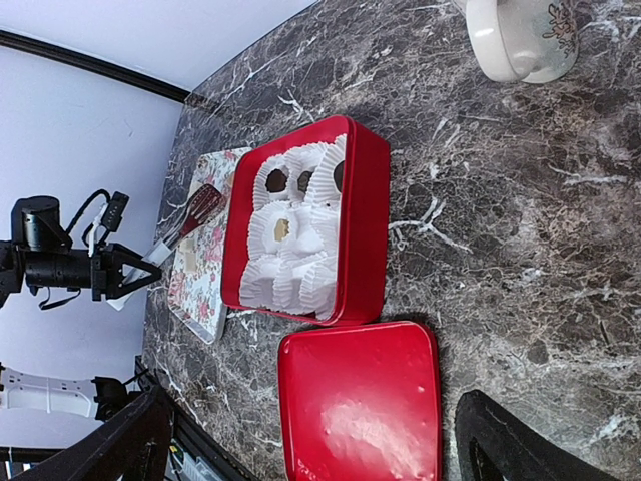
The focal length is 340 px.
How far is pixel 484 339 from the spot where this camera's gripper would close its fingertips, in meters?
0.181

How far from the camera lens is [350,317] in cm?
27.0

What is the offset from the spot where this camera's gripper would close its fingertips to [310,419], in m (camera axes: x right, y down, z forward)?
(-0.001, 0.134, 0.232)

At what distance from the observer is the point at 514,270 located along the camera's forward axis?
0.215 metres

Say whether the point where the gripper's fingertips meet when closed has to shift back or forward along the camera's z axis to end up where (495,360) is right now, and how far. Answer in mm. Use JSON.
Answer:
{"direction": "forward", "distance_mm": 119}

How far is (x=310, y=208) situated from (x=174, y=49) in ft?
1.954

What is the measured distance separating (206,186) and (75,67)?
60.9cm

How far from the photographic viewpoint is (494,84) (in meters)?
0.242

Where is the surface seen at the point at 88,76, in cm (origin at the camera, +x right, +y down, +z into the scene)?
(-57.4, -42.4, 68.7)

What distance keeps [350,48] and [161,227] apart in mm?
597

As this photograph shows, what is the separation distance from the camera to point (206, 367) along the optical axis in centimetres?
50.2

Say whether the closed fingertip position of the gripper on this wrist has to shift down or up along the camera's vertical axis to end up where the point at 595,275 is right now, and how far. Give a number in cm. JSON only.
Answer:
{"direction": "up", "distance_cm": 3.0}

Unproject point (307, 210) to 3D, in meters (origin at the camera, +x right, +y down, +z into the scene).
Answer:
(-0.003, -0.032, 0.362)

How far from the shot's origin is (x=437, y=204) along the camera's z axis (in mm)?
271

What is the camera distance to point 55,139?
2.117 feet

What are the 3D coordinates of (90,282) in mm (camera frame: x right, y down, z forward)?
(-303, 56, 403)

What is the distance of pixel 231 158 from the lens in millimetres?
538

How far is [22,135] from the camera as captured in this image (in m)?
0.587

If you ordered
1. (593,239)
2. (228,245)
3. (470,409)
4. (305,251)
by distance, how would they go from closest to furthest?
(470,409) → (593,239) → (305,251) → (228,245)

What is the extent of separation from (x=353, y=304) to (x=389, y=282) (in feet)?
0.153

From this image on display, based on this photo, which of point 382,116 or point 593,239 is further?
point 382,116

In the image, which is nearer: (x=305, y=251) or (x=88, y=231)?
(x=305, y=251)

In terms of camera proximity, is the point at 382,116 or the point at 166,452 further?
the point at 382,116

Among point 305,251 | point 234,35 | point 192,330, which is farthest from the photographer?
point 234,35

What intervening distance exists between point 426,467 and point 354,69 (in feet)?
1.357

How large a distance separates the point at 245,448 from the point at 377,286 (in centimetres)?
30.1

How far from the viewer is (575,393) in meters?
0.164
